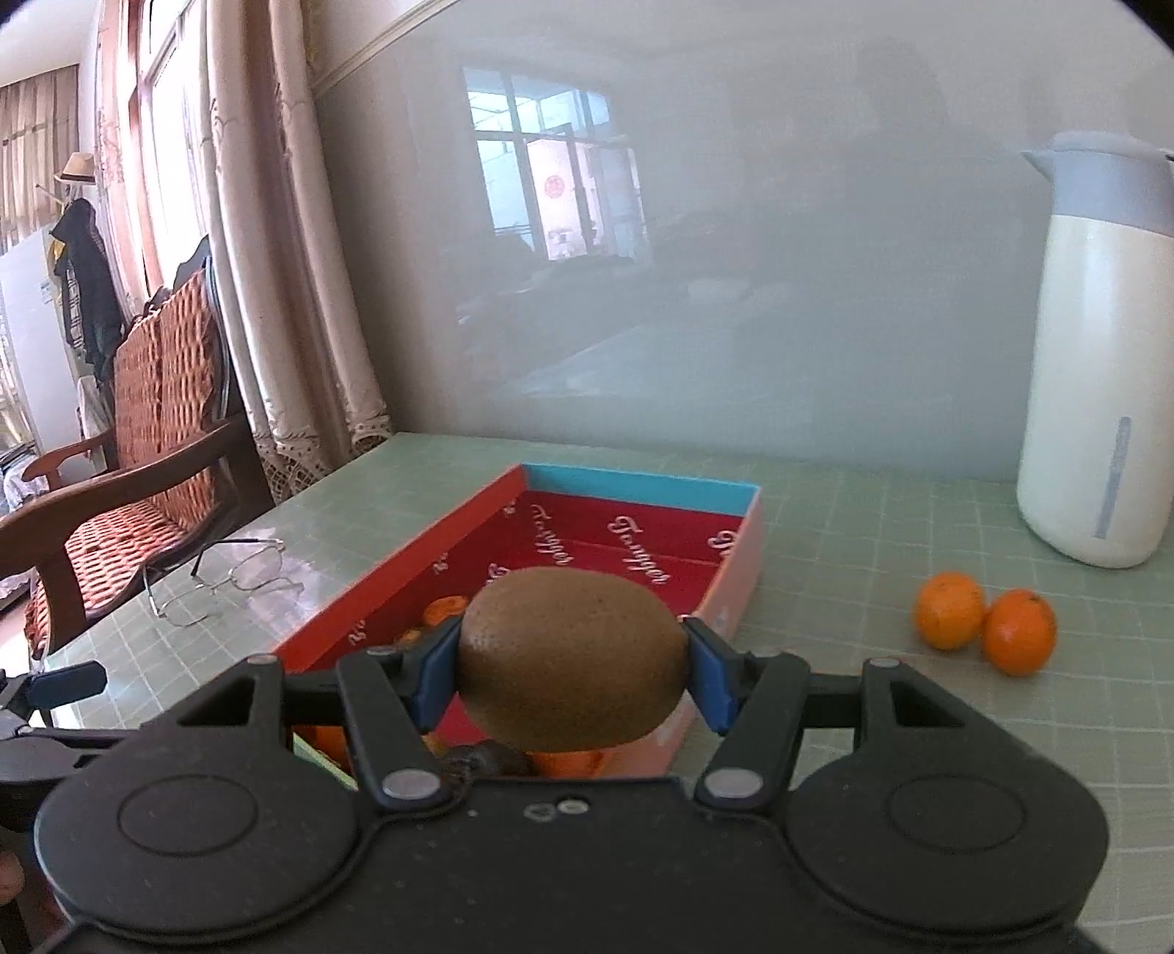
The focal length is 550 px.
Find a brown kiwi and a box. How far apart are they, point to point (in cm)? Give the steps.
Brown kiwi: at (569, 660), depth ≈ 10.4 cm
Box: at (687, 538), depth ≈ 33.3 cm
Difference in the image plane ≈ 7.1 cm
Depth difference = 33.3 - 10.4 = 22.9 cm
Straight-line distance = sqrt(difference in the image plane^2 + depth difference^2) = sqrt(7.1^2 + 22.9^2) = 24.0 cm
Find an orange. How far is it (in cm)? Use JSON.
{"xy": [1021, 621], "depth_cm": 18.6}
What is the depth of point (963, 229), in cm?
29.6
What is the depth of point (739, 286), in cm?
42.7
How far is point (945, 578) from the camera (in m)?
0.225
